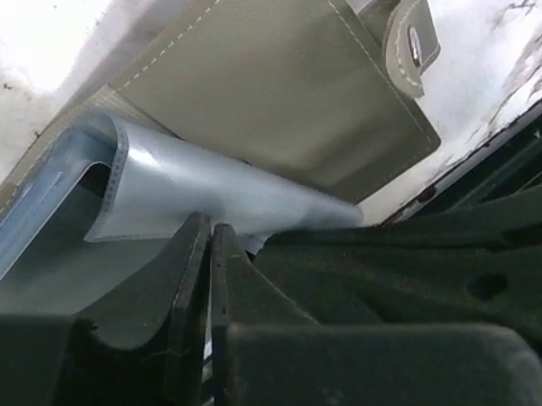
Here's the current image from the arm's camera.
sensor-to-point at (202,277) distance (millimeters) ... 105
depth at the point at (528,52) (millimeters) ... 238
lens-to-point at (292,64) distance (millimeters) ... 139
